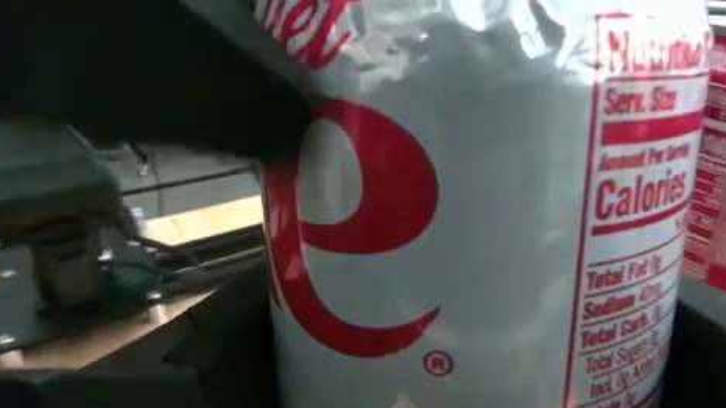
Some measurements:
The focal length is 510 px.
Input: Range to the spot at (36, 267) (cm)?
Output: Close to 45.7 centimetres.
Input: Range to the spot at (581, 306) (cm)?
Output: Close to 6.2 centimetres.
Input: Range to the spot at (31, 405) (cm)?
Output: Close to 4.1 centimetres.
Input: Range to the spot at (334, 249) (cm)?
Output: Close to 6.4 centimetres.
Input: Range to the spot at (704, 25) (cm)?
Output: Close to 6.1 centimetres.
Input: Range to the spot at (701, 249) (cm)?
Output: Close to 15.6 centimetres.
